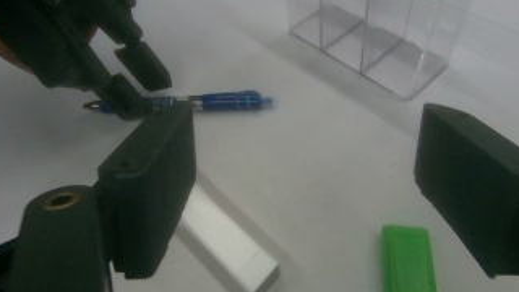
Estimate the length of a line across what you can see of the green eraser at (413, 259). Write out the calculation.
Real size ≈ 2.3 cm
Endpoints: (381, 262), (431, 258)
Apparent size = √((431 - 381)² + (262 - 258)²) = 50 px
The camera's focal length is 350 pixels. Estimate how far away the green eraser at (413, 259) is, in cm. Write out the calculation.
Depth = focal length × real size / apparent size = 350 × 2.3 / 50 = 16.1 cm
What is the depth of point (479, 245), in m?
0.07
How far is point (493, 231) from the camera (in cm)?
7.1
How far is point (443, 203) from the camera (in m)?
0.09
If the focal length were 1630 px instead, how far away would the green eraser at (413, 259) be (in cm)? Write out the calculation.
Depth = focal length × real size / apparent size = 1630 × 2.3 / 50 = 75.0 cm
